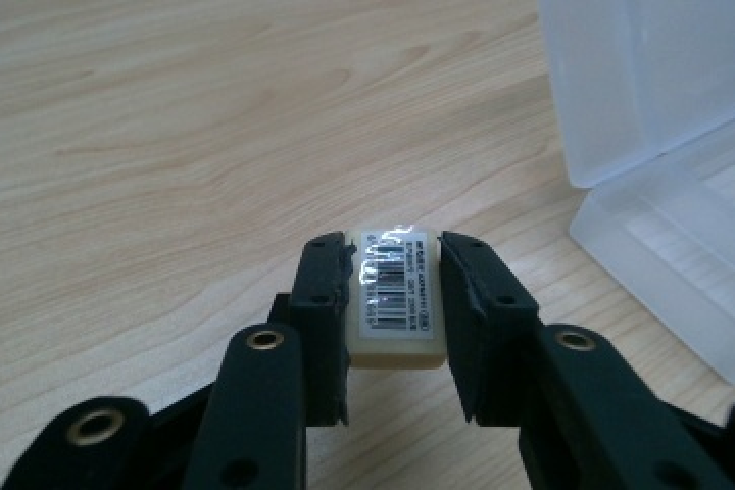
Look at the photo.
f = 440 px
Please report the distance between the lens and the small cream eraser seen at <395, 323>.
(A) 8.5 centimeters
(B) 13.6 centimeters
(A) 8.5 centimeters
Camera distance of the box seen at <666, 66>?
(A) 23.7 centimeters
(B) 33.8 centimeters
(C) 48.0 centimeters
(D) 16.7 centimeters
(D) 16.7 centimeters
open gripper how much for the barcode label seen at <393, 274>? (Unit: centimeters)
1.4 centimeters.
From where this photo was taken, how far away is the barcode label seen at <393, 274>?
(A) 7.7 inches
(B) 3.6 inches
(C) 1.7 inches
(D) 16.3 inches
(B) 3.6 inches
